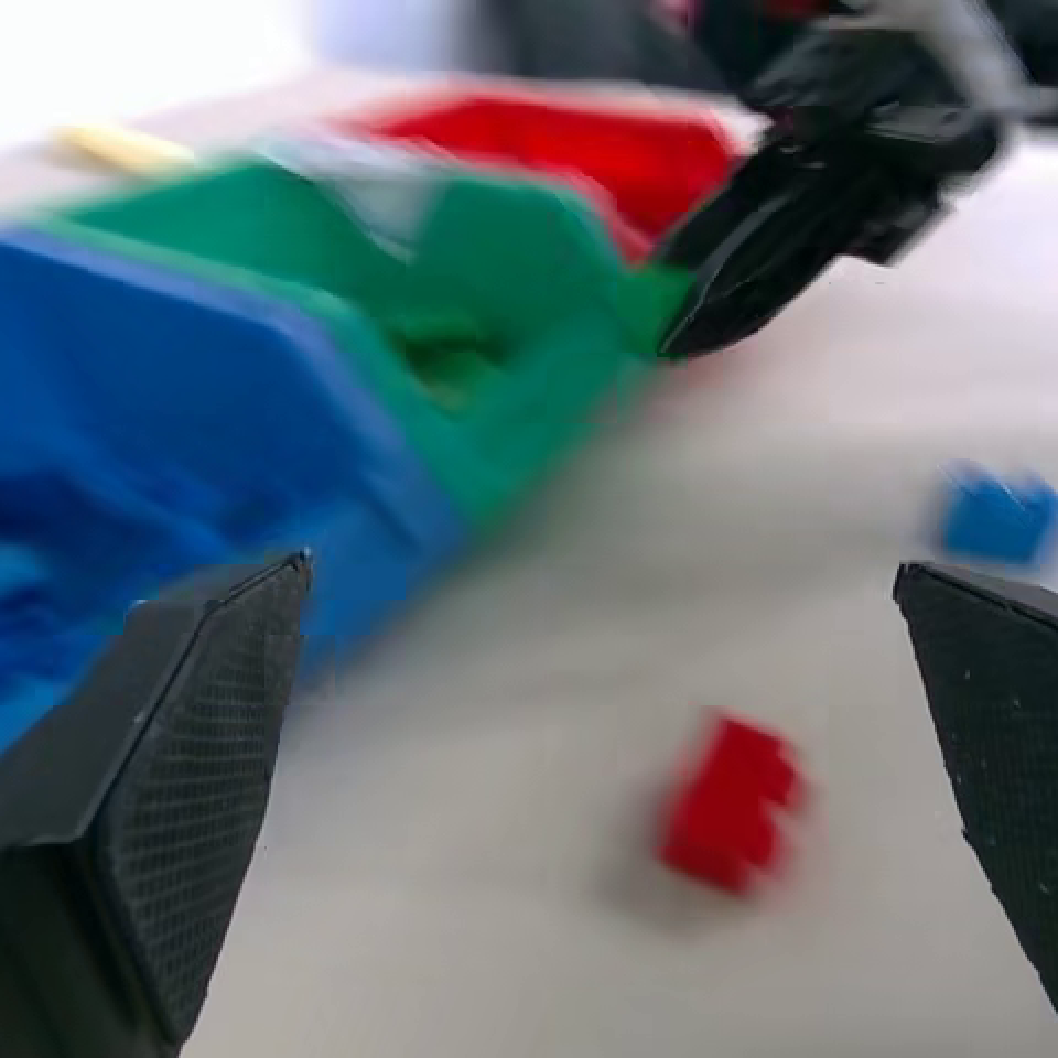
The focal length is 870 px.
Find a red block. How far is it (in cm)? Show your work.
Pixel: (732, 799)
Edges: (701, 882), (771, 729)
Span in pixels = √((771 - 701)² + (882 - 729)²) = 168 px
Physical span ≈ 3.6 cm
Distance from the camera = focal length × physical span / span in pixels = 870 × 3.6 / 168 = 18.6 cm
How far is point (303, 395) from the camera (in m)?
0.22
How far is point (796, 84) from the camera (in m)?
0.24
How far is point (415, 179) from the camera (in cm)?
32.5
